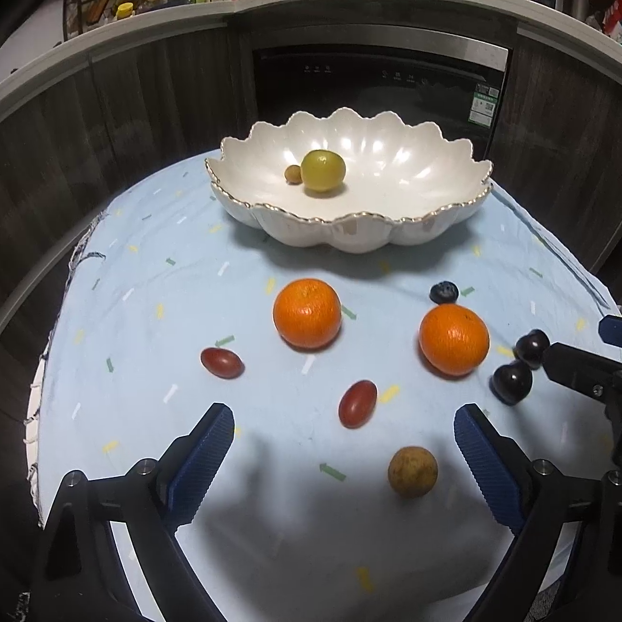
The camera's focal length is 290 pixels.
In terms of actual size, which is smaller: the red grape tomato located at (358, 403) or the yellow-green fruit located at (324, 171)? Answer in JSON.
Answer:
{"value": "red grape tomato"}
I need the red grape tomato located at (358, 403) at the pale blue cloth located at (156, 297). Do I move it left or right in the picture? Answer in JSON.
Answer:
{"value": "left"}
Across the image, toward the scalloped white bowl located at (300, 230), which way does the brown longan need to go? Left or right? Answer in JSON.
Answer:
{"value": "left"}
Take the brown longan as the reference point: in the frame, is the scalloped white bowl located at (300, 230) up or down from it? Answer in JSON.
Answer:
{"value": "up"}
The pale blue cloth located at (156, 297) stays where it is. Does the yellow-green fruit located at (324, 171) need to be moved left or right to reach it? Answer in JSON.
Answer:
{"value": "left"}
